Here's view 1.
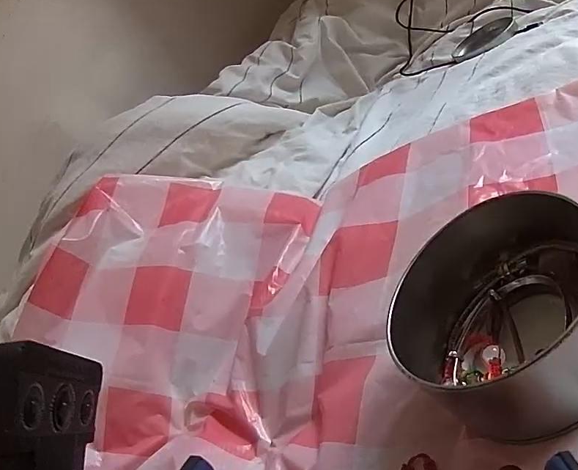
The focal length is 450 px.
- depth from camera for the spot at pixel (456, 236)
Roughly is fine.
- The spot at pixel (456, 236) sits about 20 centimeters away.
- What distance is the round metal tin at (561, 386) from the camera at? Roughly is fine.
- The camera is 12 centimeters from the round metal tin at (561, 386).
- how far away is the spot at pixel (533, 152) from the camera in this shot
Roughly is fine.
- I'd say 26 centimeters.
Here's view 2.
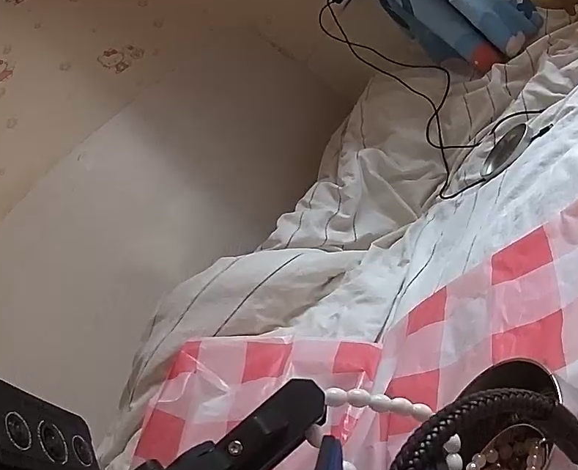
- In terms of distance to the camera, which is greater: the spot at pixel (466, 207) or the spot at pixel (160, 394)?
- The spot at pixel (466, 207), by depth.
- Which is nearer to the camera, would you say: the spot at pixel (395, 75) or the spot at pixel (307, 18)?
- The spot at pixel (395, 75) is closest.
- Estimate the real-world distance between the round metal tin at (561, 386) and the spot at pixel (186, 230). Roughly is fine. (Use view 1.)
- Approximately 36 centimeters.
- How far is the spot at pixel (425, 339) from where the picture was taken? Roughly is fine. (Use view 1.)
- Close to 19 centimeters.
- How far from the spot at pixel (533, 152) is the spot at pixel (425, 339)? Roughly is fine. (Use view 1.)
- Roughly 16 centimeters in a straight line.
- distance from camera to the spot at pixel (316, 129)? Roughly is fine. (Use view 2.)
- Roughly 122 centimeters from the viewpoint.
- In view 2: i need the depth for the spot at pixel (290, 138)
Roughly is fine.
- Its depth is about 117 centimeters.
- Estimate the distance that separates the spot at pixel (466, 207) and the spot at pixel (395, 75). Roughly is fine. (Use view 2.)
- I'd say 46 centimeters.
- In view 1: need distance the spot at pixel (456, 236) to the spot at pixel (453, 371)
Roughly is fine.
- roughly 6 centimeters
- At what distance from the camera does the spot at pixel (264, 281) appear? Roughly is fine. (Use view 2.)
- Close to 60 centimeters.
